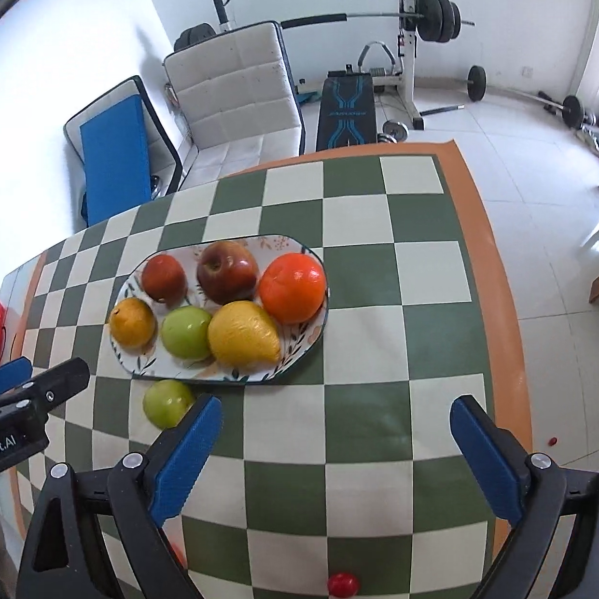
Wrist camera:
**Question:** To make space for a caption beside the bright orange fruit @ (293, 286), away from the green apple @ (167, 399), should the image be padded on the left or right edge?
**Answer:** right

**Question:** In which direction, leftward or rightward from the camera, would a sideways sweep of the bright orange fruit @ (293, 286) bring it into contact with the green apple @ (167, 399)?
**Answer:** leftward

